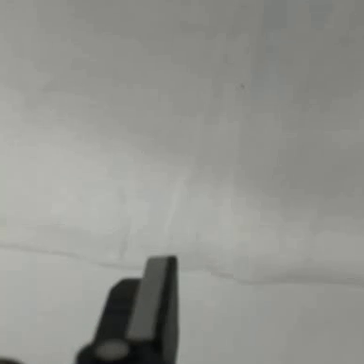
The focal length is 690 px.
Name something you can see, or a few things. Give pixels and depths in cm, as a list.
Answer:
- towel (291, 98): 26.5 cm

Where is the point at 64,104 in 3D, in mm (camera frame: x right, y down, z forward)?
(-44, -29, 269)

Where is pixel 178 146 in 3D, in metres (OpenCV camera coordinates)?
(-0.001, -0.014, 0.274)

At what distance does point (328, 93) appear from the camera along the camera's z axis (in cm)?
26.4

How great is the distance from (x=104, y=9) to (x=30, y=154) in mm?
64

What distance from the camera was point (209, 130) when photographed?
271 mm

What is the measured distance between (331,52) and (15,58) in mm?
117

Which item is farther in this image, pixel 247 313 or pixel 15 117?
pixel 247 313

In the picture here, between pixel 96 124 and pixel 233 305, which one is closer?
pixel 96 124

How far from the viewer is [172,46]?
10.22 inches

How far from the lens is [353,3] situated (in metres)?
0.252

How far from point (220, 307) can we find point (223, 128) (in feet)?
0.273

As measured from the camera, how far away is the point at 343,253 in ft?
0.952

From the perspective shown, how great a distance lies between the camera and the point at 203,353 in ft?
1.030

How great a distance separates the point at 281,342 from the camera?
31.0 centimetres

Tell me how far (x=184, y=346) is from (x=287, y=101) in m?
0.122

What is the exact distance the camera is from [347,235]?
28.6 centimetres
